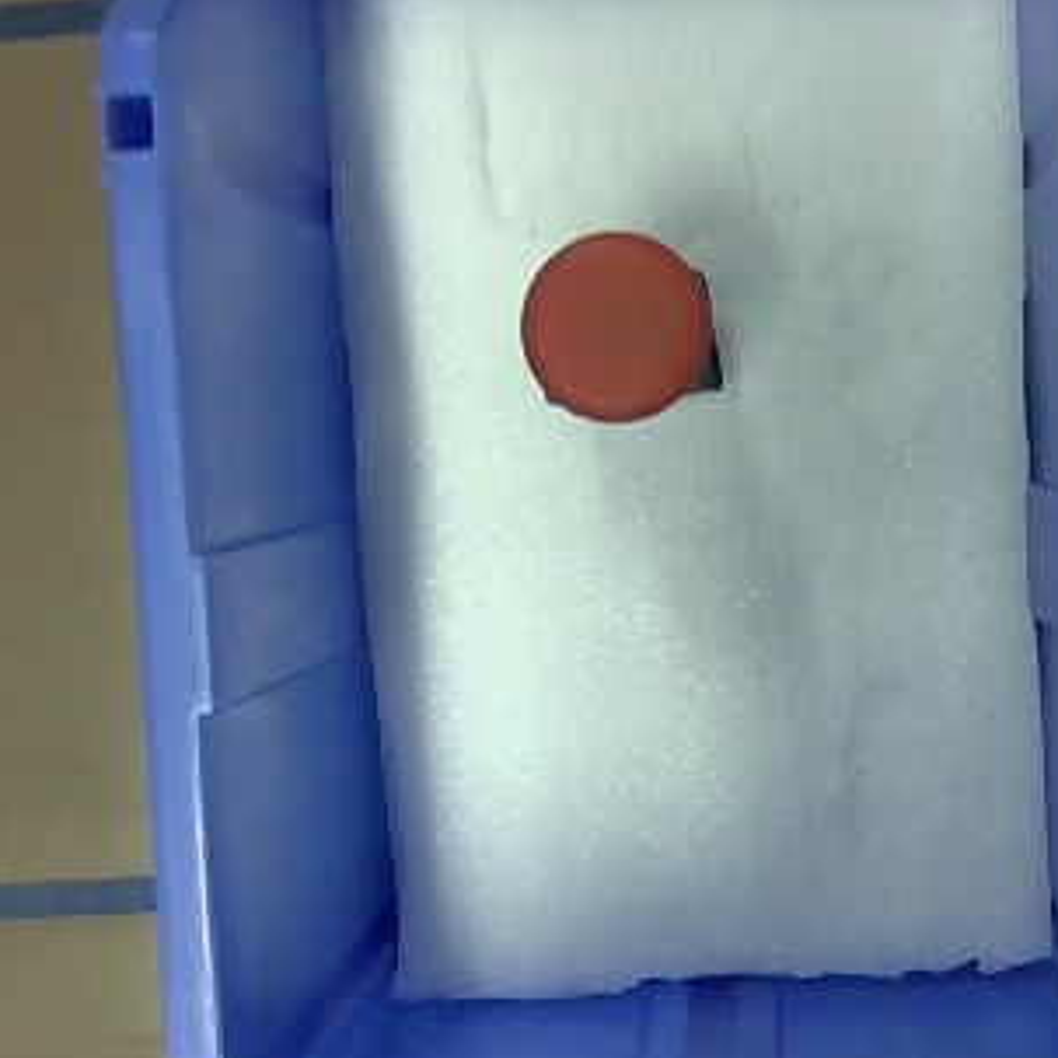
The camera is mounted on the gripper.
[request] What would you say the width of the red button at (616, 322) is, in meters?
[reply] Around 0.038m across.
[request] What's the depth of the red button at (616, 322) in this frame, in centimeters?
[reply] Looks like 32.6cm.
